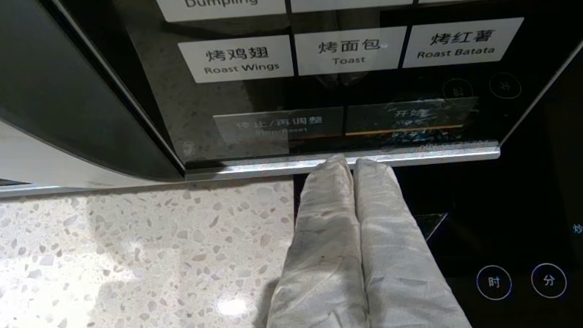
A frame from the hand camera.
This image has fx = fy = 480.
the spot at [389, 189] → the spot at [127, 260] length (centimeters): 11.3
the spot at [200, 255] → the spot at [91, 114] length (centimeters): 9.5
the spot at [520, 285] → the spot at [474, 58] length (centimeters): 9.6
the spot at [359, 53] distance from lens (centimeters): 10.2
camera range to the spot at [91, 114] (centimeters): 9.9
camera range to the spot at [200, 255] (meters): 0.182
